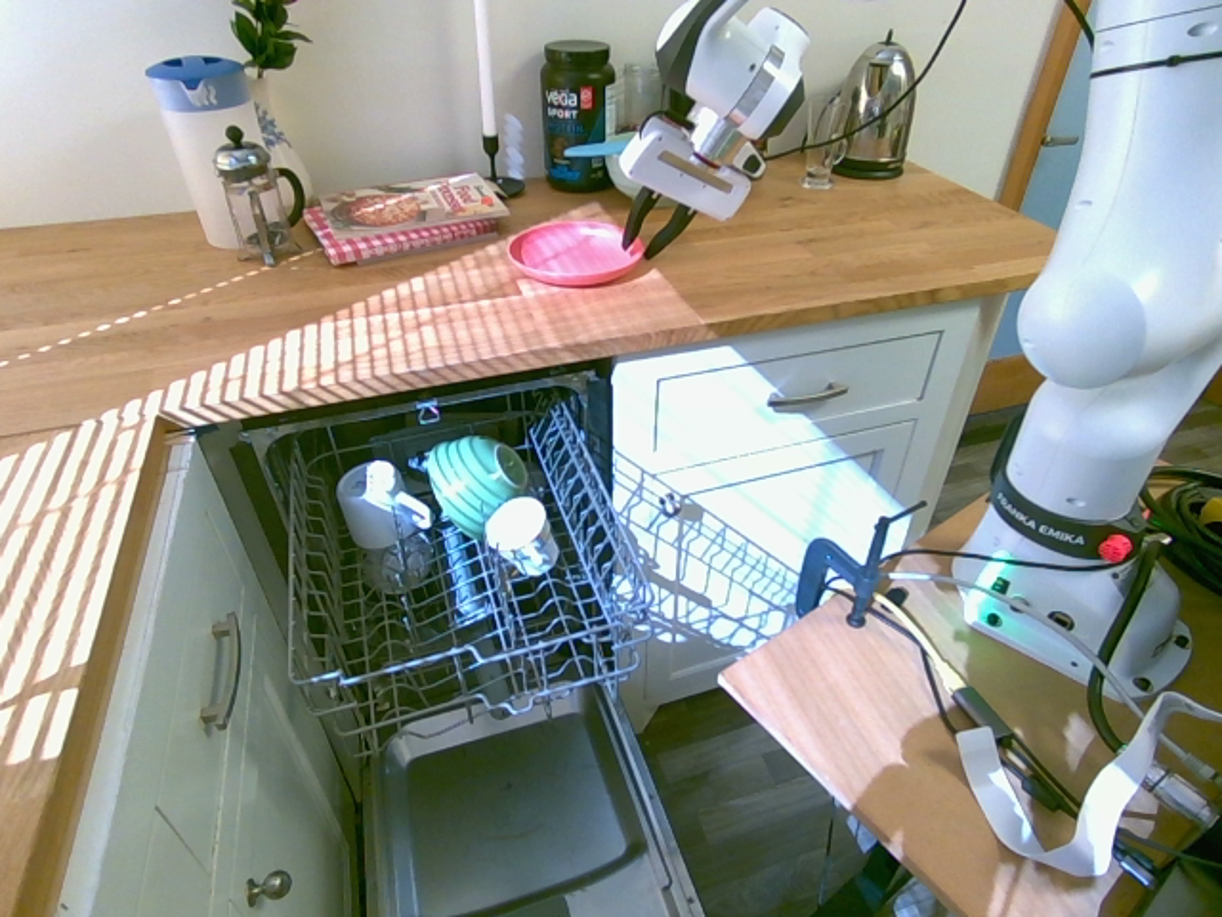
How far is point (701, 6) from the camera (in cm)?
78.8
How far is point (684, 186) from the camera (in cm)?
102.2
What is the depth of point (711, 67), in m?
0.835
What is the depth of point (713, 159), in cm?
99.3
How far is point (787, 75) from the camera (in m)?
0.844
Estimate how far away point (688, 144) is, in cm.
97.7
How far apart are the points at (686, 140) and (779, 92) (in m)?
0.159
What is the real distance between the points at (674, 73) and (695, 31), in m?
0.050
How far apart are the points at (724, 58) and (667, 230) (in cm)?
28.7
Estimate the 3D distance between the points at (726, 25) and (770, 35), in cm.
9.1
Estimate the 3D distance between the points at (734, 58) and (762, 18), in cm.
11.6
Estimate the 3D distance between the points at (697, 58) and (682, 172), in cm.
18.6
